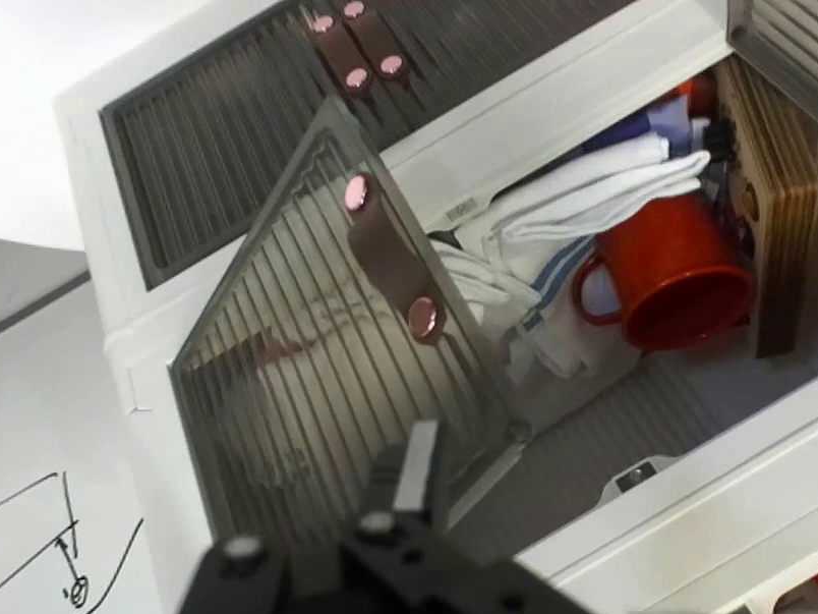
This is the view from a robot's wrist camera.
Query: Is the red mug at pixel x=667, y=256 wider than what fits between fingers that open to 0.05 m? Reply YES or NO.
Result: YES.
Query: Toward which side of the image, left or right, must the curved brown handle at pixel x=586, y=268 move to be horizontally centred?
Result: left
